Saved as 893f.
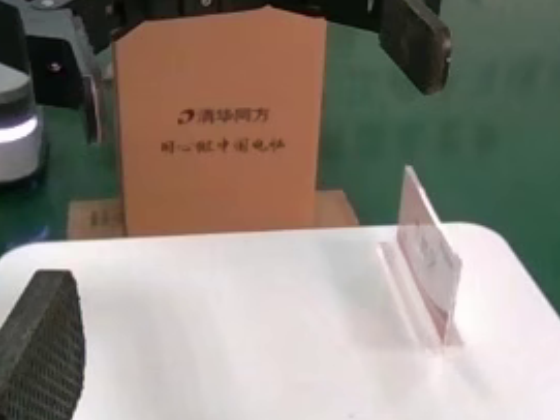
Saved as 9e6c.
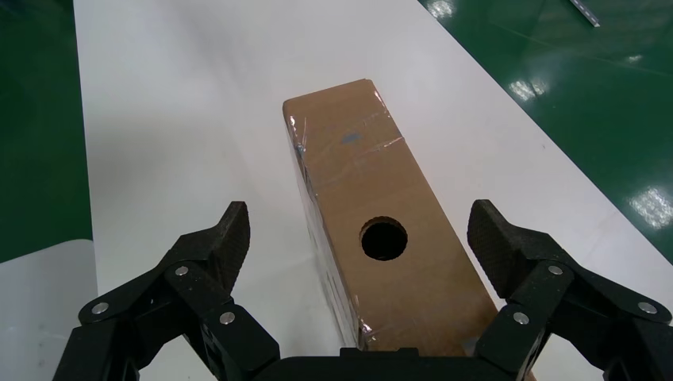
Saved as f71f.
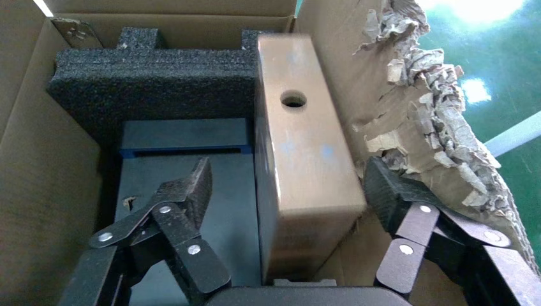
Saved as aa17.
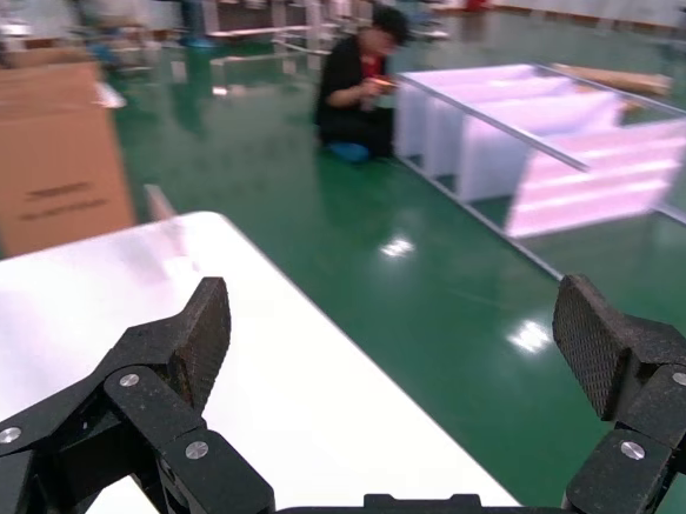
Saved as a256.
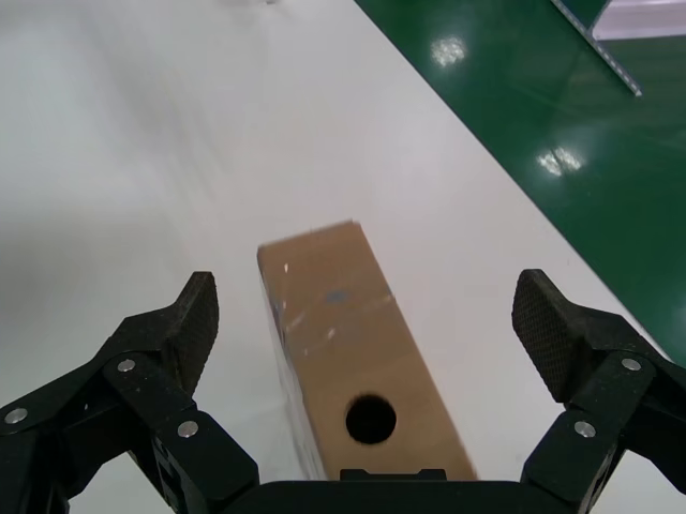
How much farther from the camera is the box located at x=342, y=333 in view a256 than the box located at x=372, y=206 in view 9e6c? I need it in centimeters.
4.5 cm
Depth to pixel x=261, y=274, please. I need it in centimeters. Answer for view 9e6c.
38.4 cm
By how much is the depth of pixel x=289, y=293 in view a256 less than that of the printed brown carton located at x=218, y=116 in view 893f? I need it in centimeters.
165.3 cm
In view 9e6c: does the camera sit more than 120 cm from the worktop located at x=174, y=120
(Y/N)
N
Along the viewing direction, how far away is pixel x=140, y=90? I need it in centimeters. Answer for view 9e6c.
53.2 cm
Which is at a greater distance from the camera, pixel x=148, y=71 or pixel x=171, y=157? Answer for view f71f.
Pixel x=171, y=157
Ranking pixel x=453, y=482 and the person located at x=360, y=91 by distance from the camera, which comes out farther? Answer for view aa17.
The person located at x=360, y=91
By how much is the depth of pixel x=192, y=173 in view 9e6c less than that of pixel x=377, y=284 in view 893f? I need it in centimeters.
50.9 cm
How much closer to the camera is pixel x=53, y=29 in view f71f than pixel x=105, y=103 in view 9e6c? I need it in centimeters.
22.6 cm
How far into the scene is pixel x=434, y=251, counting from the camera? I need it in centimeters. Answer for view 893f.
92.6 cm
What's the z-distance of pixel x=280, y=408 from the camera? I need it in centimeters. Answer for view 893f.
79.9 cm
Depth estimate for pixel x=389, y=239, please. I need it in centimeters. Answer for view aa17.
243.9 cm
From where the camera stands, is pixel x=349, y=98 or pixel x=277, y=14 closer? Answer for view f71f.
Pixel x=349, y=98
